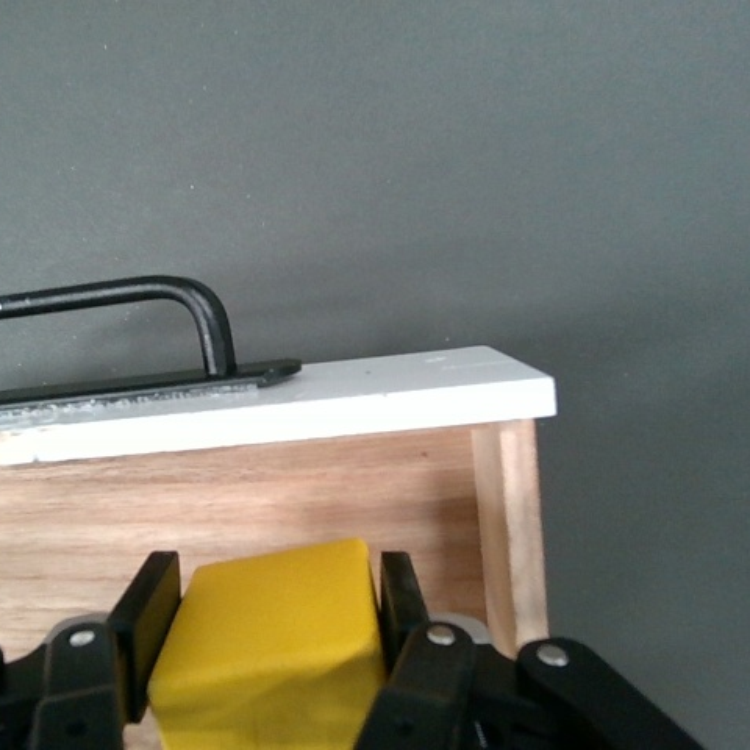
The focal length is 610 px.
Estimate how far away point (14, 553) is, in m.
0.22
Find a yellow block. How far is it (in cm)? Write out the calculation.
Location: (263, 639)
Opposite edges: (164, 644), (380, 644)
Span in pixels = 380 − 164 = 216 px
Actual span ≈ 4.7 cm
Depth = focal length × actual span ÷ span in pixels = 610 × 4.7 ÷ 216 = 13.3 cm
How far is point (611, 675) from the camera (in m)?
0.10
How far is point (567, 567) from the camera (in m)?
0.34
